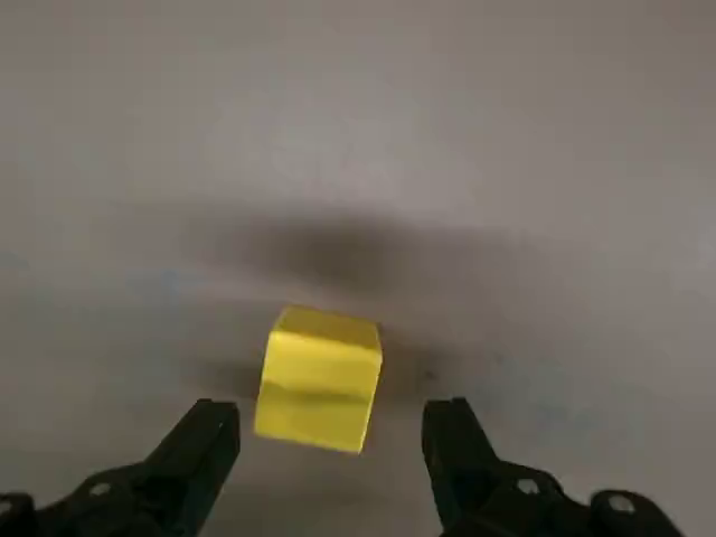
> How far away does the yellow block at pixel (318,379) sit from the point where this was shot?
18.5 centimeters.
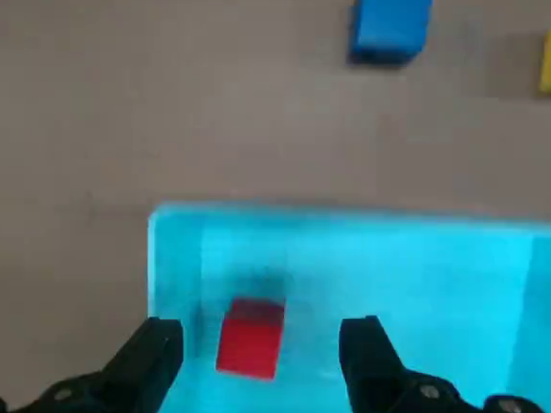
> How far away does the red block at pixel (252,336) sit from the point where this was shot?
29.2 centimeters.
